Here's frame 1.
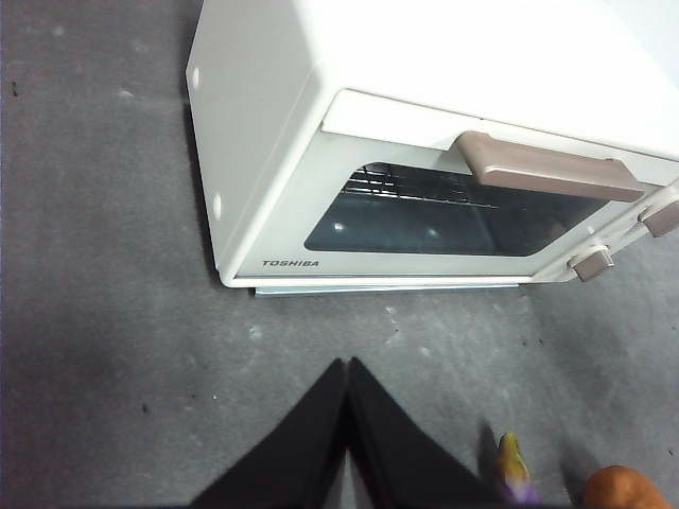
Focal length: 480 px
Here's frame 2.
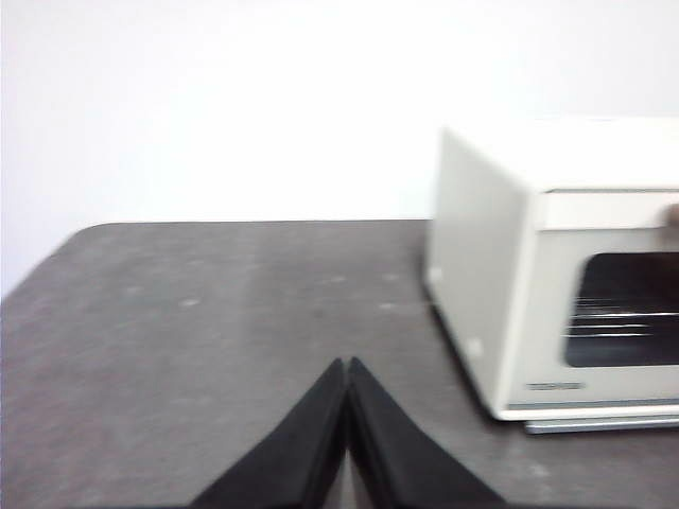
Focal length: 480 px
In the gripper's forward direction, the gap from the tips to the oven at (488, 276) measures 21 centimetres.
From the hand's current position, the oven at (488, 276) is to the right.
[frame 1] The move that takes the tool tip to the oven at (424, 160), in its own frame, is 4 centimetres right, 3 centimetres up and 15 centimetres forward.
